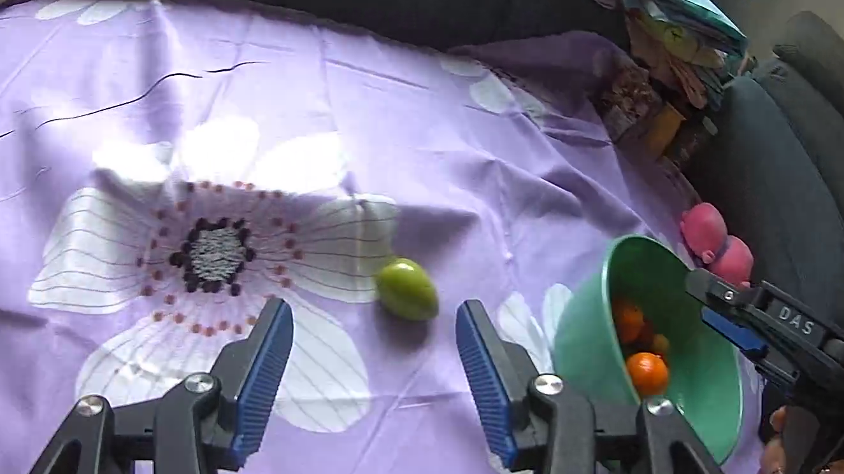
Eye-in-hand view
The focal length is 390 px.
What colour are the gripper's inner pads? Blue
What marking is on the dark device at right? It has the letters "DAS" printed on it in a light colour.
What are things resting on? A purple floral cloth
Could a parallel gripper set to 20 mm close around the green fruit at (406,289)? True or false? False
